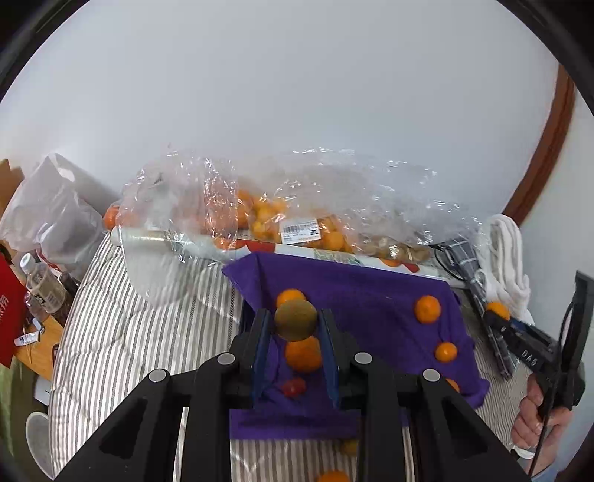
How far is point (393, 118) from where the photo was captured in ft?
1.008

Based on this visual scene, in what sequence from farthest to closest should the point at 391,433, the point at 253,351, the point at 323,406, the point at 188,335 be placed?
1. the point at 188,335
2. the point at 323,406
3. the point at 253,351
4. the point at 391,433

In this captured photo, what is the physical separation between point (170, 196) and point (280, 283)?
0.191 meters

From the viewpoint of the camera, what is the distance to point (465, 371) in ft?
0.763

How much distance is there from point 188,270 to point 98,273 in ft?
0.468

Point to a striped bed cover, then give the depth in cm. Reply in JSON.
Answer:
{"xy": [122, 333], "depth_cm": 19.9}

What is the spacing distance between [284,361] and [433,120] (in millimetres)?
453

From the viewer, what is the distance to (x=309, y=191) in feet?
1.099

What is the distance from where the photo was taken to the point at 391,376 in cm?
6.6

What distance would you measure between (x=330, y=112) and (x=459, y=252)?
35.3 centimetres

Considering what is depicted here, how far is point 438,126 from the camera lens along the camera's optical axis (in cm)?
31.0

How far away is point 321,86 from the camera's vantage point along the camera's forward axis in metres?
0.270

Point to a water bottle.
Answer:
[42,285]

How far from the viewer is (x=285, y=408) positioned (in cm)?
18.8

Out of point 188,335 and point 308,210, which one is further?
point 308,210

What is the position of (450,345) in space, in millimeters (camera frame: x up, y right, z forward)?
(-123, 220, 248)

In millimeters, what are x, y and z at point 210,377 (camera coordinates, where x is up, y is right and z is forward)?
(-41, -28, 67)

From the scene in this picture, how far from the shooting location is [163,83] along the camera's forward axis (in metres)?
0.233

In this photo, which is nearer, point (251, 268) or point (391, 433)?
point (391, 433)

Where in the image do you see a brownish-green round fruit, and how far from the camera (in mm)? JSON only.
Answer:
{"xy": [296, 320], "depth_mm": 112}
